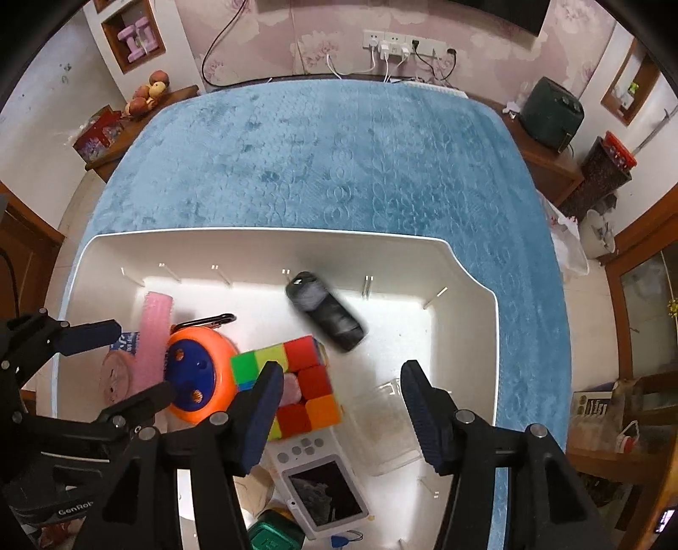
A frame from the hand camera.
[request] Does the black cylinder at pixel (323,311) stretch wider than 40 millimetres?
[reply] No.
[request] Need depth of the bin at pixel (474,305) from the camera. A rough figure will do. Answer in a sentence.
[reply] The bin at pixel (474,305) lies at roughly 14 centimetres from the camera.
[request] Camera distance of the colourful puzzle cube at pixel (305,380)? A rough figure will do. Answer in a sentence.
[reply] The colourful puzzle cube at pixel (305,380) has a depth from the camera of 14 centimetres.
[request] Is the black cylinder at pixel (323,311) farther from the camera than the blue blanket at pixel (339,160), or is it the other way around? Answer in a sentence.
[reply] Between the black cylinder at pixel (323,311) and the blue blanket at pixel (339,160), the one lying at greater depth is the blue blanket.
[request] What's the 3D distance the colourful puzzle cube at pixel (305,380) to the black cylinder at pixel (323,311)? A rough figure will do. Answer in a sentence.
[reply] The 3D distance between the colourful puzzle cube at pixel (305,380) and the black cylinder at pixel (323,311) comes to 5 centimetres.
